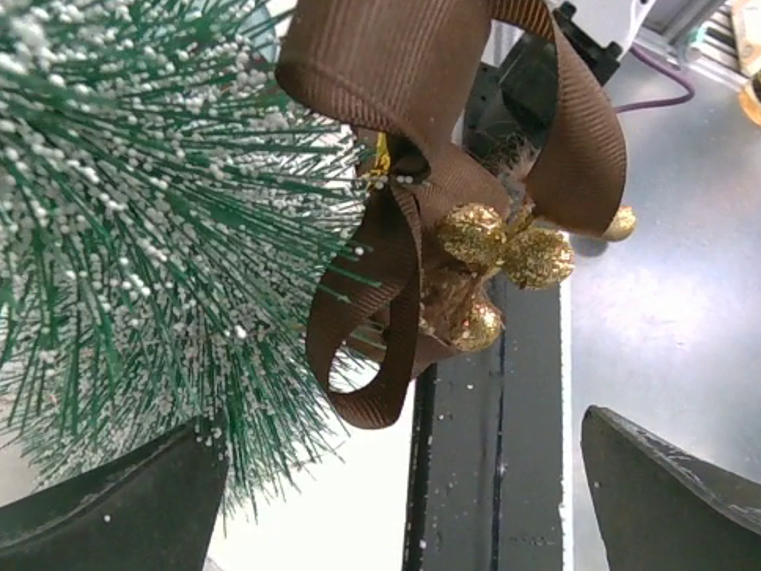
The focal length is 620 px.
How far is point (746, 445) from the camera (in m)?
0.60
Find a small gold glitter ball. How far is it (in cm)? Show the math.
Pixel: (470, 233)
Endpoints: (446, 216), (502, 250)
Apparent size = √((502 − 446)² + (250 − 216)²) = 66 px
Actual size ≈ 1.5 cm
Distance = focal length × actual size ÷ apparent size = 620 × 1.5 ÷ 66 = 14.1 cm
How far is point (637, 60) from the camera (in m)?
0.75
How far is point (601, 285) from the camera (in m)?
0.59
